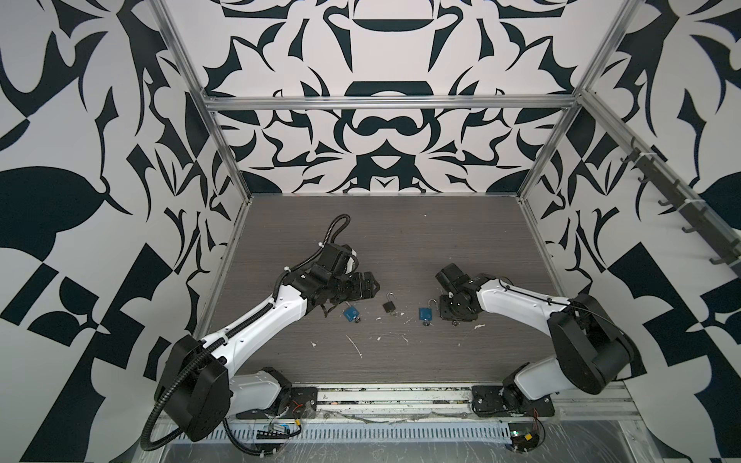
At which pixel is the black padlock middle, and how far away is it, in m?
(389, 306), 0.926 m
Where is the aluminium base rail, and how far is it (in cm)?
(615, 403), 77.1 cm
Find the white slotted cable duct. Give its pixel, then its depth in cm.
(461, 433), 72.1 cm
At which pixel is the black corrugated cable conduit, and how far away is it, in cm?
(337, 217), 66.0 cm
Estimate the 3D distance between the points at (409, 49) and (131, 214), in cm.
84.5
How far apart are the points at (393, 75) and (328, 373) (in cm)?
90.1
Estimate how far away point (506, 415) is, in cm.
73.4
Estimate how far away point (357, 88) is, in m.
0.944
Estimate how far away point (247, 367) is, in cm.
46.8
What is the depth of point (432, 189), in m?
1.275
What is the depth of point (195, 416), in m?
0.402
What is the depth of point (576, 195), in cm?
97.6
